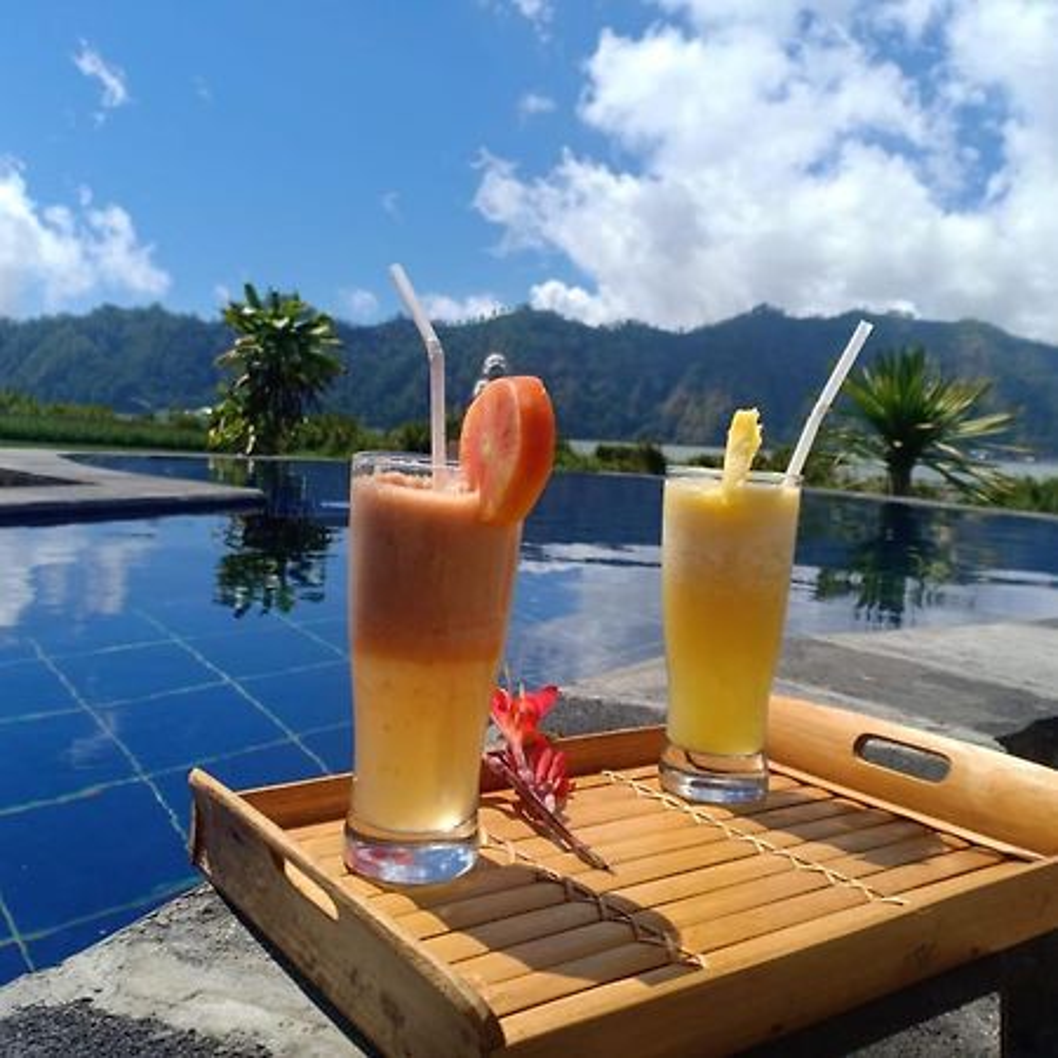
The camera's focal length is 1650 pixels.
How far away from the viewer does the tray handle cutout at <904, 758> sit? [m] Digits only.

0.831

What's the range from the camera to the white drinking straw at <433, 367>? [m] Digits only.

0.616

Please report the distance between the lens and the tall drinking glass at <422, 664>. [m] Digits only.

0.608

